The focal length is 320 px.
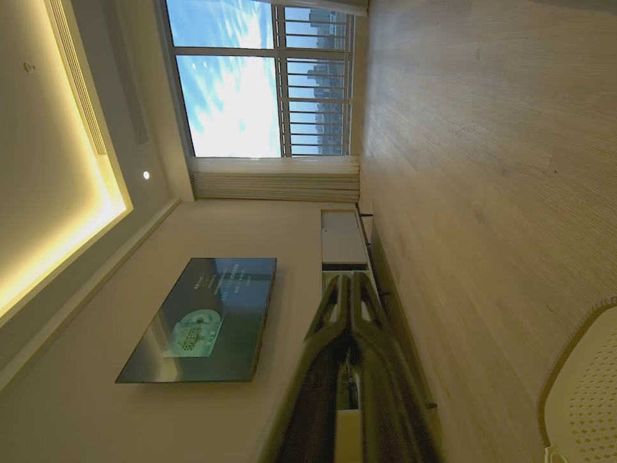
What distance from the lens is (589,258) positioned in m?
0.528

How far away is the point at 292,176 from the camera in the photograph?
391.7 cm

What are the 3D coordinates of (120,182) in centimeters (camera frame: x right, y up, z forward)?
(-188.0, 49.4, 342.3)

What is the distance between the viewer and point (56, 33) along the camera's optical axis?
290.2 centimetres

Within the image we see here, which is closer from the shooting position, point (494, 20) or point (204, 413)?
point (494, 20)

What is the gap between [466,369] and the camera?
1061mm

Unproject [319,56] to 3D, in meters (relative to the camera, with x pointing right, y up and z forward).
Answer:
(0.130, 2.114, 3.853)

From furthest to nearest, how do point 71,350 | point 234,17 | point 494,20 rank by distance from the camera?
point 234,17 > point 71,350 > point 494,20

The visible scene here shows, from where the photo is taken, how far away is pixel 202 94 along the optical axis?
14.026 feet

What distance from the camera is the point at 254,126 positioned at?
429.3cm

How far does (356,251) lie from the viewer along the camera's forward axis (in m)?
2.306

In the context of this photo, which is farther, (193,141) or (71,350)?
(193,141)

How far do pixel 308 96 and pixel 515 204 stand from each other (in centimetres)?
370.3

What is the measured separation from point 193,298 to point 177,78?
3.112 meters

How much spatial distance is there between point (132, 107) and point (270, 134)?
1.549 m

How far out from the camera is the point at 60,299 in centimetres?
264.3

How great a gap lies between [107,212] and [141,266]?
2.869ft

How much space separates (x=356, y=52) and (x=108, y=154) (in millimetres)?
2775

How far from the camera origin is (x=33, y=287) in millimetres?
2486

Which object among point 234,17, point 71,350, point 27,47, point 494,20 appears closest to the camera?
point 494,20

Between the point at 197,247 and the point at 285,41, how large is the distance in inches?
104.04

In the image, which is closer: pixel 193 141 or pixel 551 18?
pixel 551 18

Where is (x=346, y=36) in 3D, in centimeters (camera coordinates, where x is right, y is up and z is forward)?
(43.4, 226.2, 364.2)
